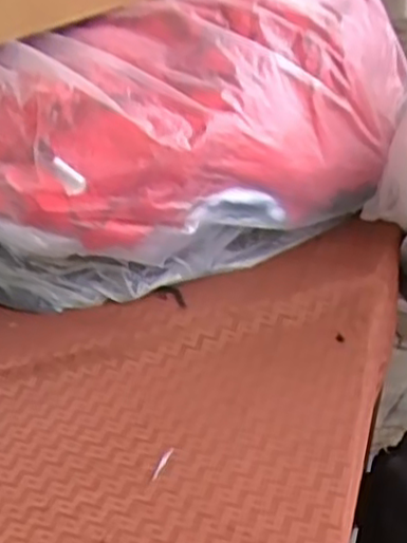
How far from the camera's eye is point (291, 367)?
0.670 metres

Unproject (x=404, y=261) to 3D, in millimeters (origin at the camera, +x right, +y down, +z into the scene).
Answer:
(218, -10, 795)

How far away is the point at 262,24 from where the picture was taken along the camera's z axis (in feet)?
2.383

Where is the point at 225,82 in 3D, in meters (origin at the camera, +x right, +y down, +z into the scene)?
(0.020, -0.170, 0.682)

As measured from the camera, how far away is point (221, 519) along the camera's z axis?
53.7 centimetres

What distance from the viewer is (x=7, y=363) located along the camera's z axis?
26.84 inches

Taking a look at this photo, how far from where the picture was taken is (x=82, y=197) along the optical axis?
63.6cm

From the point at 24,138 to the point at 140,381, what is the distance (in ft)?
0.798

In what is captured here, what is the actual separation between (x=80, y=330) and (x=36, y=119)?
20.3cm

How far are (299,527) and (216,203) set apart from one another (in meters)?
0.308

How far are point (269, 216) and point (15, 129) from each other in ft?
0.842

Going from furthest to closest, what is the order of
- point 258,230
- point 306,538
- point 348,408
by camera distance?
point 258,230 → point 348,408 → point 306,538

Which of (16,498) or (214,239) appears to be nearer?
(16,498)

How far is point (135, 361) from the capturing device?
0.695 meters

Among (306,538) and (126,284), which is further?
(126,284)

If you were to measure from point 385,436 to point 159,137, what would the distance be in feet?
3.044

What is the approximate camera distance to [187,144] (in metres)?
0.646

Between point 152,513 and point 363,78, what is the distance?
48.9 cm

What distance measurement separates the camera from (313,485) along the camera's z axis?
558mm

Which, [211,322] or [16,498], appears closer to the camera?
[16,498]

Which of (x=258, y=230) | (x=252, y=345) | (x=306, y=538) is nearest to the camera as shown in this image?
(x=306, y=538)

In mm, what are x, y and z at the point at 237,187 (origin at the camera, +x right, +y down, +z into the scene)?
(31, -77, 687)

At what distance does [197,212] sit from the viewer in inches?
26.59
